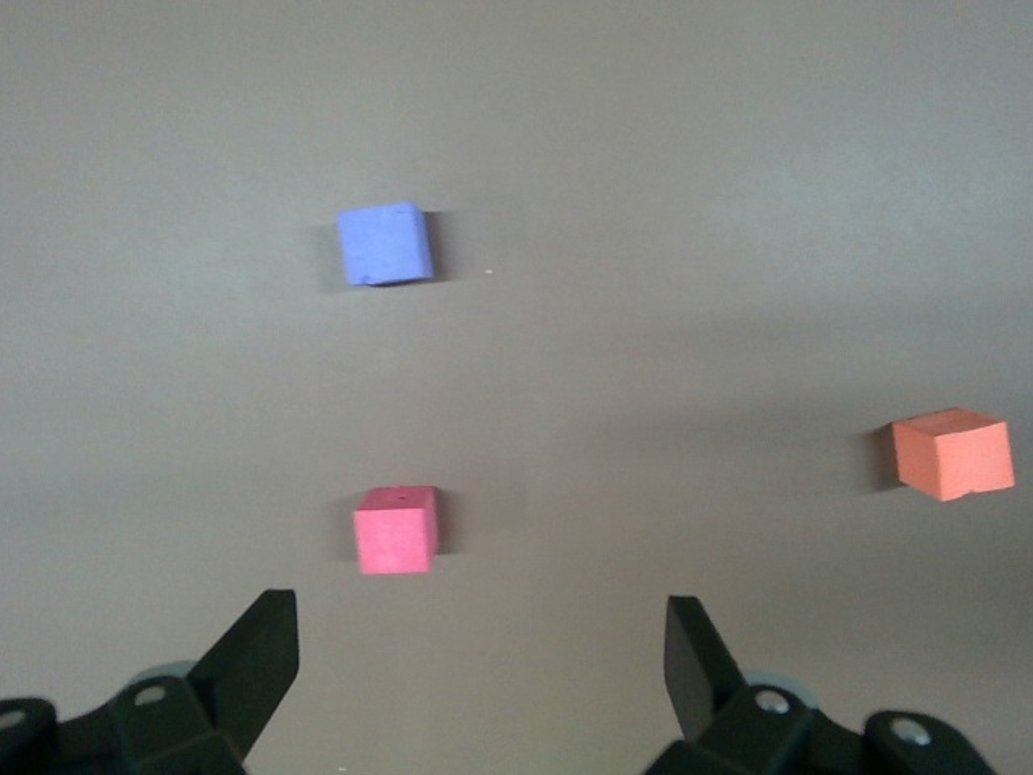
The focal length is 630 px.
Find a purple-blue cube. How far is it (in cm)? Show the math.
Location: (384, 246)
Edge pixels: (343, 251), (426, 238)
Span in pixels = √((426 - 343)² + (251 - 238)²) = 84 px
Real span ≈ 6.7 cm
Depth = focal length × real span / span in pixels = 630 × 6.7 / 84 = 50.2 cm
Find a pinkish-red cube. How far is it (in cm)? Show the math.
Location: (396, 517)
Edge pixels: (394, 488), (397, 572)
Span in pixels = √((397 - 394)² + (572 - 488)²) = 84 px
Real span ≈ 7.5 cm
Depth = focal length × real span / span in pixels = 630 × 7.5 / 84 = 56.2 cm
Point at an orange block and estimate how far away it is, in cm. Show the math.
Location: (953, 451)
Edge pixels: (946, 411), (960, 497)
Span in pixels = √((960 - 946)² + (497 - 411)²) = 87 px
Real span ≈ 7.9 cm
Depth = focal length × real span / span in pixels = 630 × 7.9 / 87 = 57.2 cm
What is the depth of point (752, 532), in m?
0.599
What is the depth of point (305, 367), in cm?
57.1
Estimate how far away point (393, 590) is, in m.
0.611
